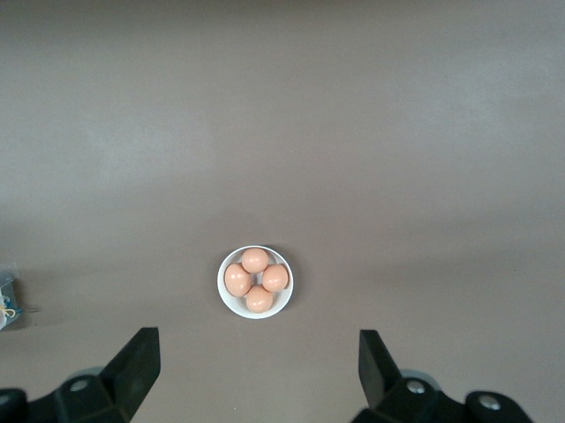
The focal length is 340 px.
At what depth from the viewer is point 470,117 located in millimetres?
531

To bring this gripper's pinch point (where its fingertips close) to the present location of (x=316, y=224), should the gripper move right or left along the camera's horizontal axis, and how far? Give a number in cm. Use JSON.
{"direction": "right", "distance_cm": 6.3}

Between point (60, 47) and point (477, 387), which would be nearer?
point (60, 47)

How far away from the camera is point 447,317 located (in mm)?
577

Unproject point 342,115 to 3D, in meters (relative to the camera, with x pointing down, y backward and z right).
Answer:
(-0.154, -0.537, 0.090)

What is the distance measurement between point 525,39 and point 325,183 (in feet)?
1.219

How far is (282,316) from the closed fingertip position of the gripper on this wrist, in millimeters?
439

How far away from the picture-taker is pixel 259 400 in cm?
60.9

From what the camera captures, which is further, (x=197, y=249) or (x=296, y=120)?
(x=197, y=249)

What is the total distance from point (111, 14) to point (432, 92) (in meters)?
0.513

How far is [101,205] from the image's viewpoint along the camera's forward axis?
1.870 feet

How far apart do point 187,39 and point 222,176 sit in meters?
0.220

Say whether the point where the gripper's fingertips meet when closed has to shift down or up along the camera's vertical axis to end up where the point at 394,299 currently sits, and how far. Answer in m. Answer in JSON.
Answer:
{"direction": "down", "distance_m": 0.086}

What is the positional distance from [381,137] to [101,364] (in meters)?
0.627

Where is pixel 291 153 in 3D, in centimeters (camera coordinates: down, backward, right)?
(-9.5, -54.8, 1.1)

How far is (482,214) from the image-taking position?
0.551m

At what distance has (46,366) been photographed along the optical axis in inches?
24.14

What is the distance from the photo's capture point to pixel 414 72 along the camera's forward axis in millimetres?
524

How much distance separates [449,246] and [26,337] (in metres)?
0.756

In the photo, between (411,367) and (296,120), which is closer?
(296,120)

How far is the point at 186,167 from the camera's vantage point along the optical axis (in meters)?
0.556

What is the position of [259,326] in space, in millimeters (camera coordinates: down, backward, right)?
(197, -591, -44)

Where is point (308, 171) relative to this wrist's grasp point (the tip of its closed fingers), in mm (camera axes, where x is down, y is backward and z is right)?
(-127, -387, 49)

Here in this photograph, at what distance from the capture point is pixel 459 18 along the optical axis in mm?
512

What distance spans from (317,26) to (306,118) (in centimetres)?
13.8
